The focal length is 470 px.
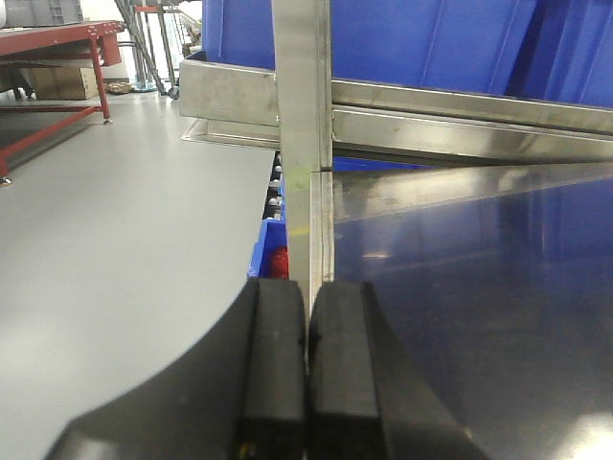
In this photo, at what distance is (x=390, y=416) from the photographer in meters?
0.07

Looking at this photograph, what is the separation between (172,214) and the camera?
2197 mm

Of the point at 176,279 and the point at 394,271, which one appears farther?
the point at 176,279

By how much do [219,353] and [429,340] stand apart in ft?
0.84

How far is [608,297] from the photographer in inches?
14.08

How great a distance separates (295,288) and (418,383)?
0.126 feet

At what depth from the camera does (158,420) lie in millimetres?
64

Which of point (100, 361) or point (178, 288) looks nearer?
point (100, 361)

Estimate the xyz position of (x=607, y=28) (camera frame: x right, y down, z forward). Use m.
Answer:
(0.387, -0.225, 0.588)

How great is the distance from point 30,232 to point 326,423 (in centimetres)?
230.6

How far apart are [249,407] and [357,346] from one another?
0.03m

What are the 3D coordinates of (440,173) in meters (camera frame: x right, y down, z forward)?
(0.179, -0.044, 0.588)

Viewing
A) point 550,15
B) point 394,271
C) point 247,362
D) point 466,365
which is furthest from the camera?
point 550,15

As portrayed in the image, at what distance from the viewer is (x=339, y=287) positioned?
4.30 inches

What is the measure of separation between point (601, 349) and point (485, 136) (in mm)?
339

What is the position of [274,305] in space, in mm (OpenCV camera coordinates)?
(-5, 21, 103)

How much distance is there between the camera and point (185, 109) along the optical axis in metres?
0.62

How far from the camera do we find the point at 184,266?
70.11 inches

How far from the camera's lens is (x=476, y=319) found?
0.33m

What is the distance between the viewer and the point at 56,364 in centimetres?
135.4

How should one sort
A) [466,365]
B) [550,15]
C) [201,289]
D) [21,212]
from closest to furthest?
[466,365] < [550,15] < [201,289] < [21,212]

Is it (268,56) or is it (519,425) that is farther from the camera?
(268,56)

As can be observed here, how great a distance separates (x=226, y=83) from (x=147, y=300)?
1.17 metres
